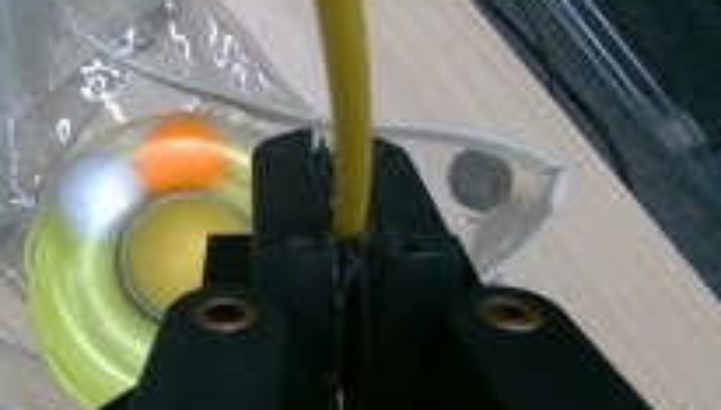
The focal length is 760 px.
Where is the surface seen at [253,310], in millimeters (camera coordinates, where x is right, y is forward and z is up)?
(-11, 75, -10)

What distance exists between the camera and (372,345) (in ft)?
0.28

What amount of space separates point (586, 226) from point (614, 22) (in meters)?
1.00

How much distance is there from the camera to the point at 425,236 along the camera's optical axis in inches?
3.36

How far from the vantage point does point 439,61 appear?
20.93 inches

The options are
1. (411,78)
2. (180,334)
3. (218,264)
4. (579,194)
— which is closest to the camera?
(180,334)

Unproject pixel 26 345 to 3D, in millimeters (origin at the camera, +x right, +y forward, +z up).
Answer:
(-186, 409, -78)

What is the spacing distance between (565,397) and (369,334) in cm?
2.5

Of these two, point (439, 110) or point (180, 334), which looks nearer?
point (180, 334)

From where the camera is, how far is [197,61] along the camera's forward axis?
0.46 metres

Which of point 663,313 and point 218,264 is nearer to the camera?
point 218,264

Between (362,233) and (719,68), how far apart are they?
1.61m

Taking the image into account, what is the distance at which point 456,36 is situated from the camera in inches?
21.25

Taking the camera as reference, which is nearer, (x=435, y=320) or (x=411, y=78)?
(x=435, y=320)

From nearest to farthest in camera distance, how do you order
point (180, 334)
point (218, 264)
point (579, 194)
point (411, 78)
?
point (180, 334) → point (218, 264) → point (411, 78) → point (579, 194)

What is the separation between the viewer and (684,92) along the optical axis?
4.880 feet

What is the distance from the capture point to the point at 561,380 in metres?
0.07

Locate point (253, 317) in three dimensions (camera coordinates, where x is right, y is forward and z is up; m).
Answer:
(-0.010, 0.074, -0.011)

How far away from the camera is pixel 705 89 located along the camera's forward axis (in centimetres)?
150.7

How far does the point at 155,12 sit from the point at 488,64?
9.25 inches

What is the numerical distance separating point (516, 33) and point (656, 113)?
30.9 cm

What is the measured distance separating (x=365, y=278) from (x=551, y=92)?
134.8 cm

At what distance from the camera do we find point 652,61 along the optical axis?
1469mm
